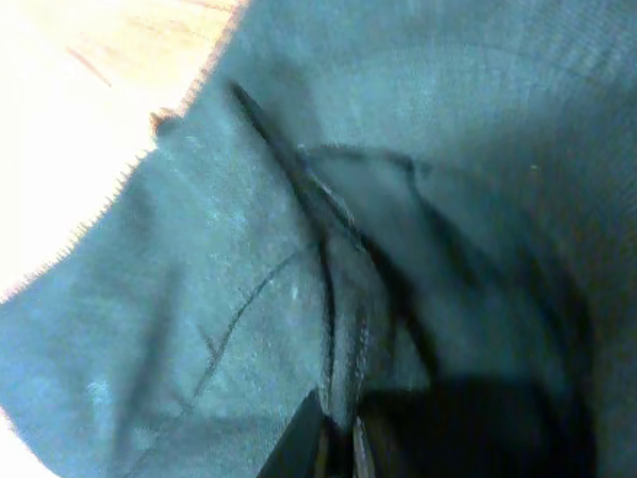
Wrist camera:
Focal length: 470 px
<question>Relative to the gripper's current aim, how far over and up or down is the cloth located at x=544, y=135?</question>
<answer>2.3 inches right, then 1.7 inches up.</answer>
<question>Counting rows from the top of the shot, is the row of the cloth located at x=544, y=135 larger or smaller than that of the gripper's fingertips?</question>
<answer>Smaller.</answer>
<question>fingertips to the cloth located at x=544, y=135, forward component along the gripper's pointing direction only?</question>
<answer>2.6 inches.</answer>
